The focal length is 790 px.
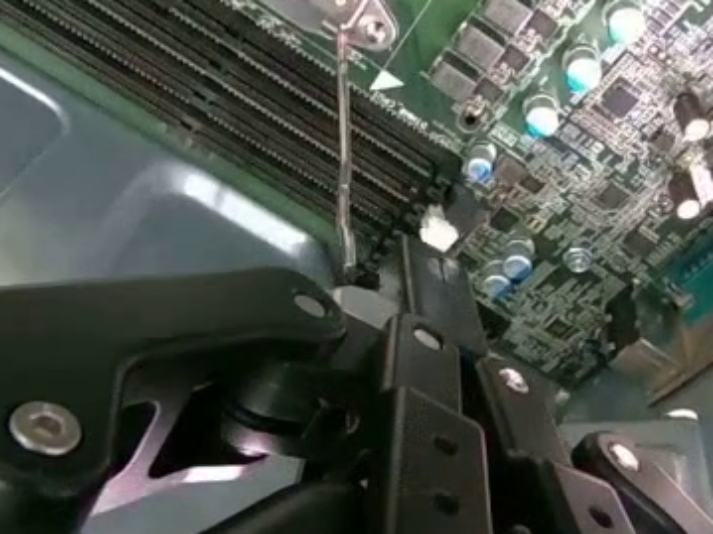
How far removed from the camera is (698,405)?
0.654ft

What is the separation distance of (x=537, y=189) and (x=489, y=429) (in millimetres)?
117

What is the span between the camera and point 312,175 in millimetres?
225

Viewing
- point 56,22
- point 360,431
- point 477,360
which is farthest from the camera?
point 56,22

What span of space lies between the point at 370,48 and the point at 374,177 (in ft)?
0.12

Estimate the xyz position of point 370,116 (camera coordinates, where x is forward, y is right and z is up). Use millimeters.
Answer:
(210, 4, 39)

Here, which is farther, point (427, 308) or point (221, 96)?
point (221, 96)

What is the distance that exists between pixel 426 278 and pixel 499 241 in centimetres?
8.7

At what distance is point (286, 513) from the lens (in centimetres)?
8.2

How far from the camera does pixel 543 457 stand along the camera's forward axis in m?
0.11

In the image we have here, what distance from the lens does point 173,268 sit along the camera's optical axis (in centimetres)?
20.7

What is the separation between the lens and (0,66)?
0.713 feet

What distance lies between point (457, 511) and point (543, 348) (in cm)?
17.4

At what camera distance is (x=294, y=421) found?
11.3cm

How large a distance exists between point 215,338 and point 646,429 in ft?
0.44

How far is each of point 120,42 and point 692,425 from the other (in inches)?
6.99

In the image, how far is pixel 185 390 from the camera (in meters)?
0.10

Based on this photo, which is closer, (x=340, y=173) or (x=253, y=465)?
(x=253, y=465)

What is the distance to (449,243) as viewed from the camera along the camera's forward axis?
0.21m

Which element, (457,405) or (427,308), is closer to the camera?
(457,405)

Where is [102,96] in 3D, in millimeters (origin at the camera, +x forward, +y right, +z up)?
(222, -70, 47)

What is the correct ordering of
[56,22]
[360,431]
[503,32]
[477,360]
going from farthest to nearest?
[56,22]
[503,32]
[477,360]
[360,431]

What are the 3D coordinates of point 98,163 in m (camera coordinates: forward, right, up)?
(0.214, -0.069, 0.027)
